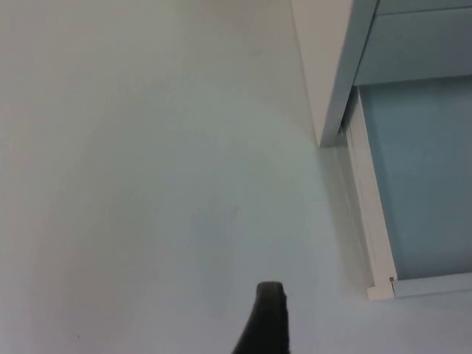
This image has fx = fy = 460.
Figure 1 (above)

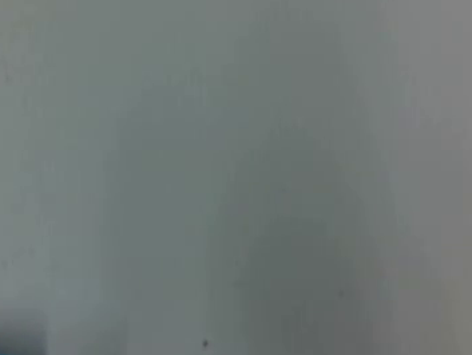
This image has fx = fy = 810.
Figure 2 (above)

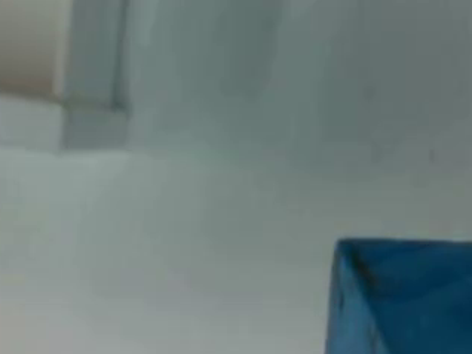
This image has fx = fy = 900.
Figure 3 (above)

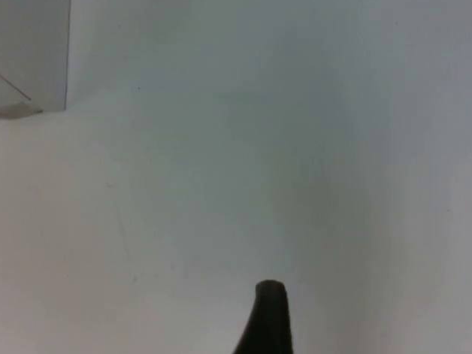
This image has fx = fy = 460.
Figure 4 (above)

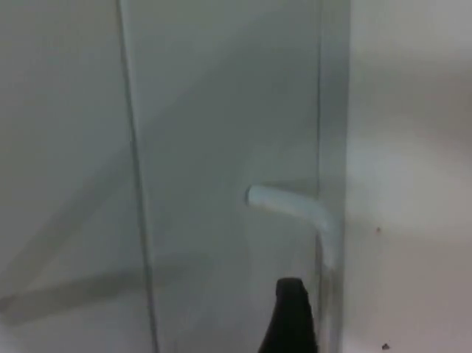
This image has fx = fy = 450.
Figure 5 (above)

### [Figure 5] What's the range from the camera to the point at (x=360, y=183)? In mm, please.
That's 172 mm.

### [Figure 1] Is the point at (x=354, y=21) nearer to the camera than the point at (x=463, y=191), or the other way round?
Closer: the point at (x=354, y=21)

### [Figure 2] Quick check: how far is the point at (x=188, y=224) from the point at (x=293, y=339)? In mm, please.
69 mm

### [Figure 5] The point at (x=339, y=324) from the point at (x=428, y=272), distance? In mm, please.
Straight line: 50 mm.

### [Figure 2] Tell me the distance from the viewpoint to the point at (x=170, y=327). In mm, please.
Looks like 346 mm.

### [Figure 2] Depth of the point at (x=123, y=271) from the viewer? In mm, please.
355 mm or so.

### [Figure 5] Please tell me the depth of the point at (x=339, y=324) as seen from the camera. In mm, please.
196 mm from the camera.

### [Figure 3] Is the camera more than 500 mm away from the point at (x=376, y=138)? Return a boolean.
False

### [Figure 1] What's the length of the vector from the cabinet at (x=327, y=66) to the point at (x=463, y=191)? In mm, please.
Somewhere around 180 mm.

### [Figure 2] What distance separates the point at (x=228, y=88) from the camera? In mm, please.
The point at (x=228, y=88) sits about 389 mm away.

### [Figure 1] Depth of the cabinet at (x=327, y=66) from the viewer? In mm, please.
Roughly 381 mm.

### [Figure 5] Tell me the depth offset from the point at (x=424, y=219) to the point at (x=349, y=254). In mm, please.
Looks like 25 mm.

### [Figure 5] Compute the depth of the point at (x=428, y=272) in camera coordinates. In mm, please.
Depth: 163 mm.

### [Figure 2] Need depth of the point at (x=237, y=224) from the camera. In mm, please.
364 mm or so.

